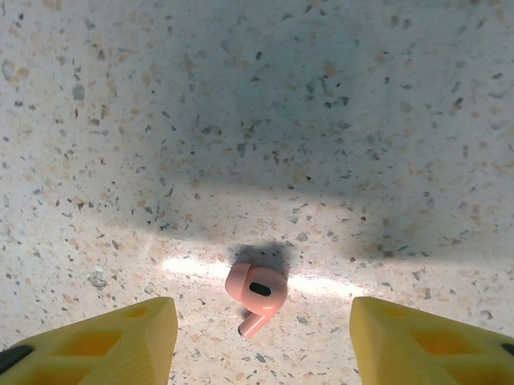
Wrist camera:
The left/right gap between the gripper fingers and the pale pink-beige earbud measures 0.1 centimeters left.
